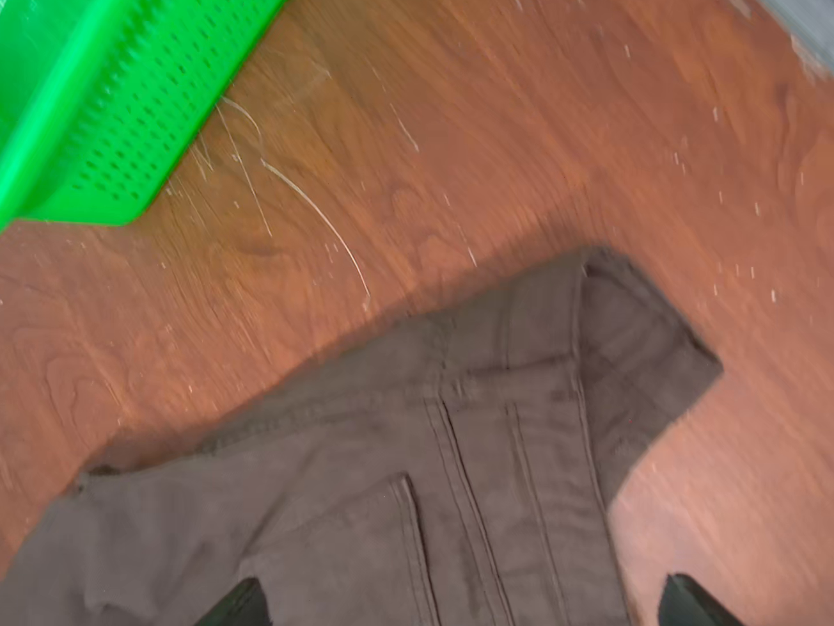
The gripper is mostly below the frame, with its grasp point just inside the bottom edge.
Does reaching the green perforated basket near (47,88) mean moving the hand left or right? Left.
In the robot's wrist image, does the tool tip move up or down to aim at the green perforated basket near (47,88)? Up.
left or right to line up w/ the cloth near (409,488)? Left.
Would the green perforated basket near (47,88) remain out ahead of the end effector after it moves 10 inches forward? Answer yes or no. No.
